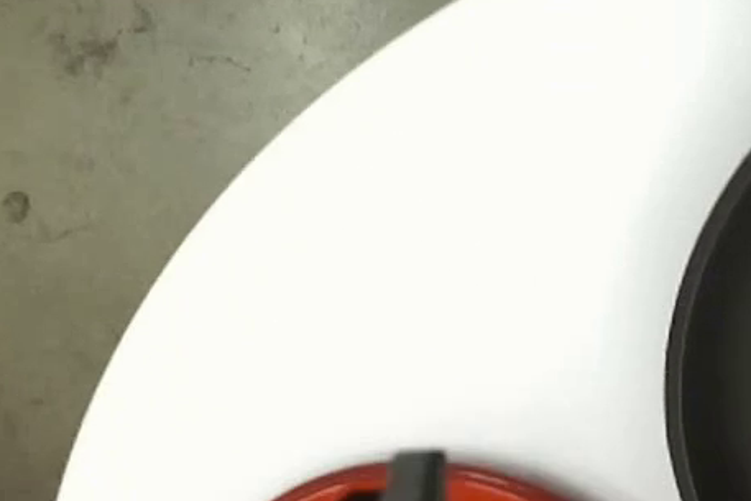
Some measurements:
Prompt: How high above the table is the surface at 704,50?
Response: ~0.0 cm.

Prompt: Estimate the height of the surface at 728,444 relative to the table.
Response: ~2.8 cm.

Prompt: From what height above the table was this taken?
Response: ~50.6 cm.

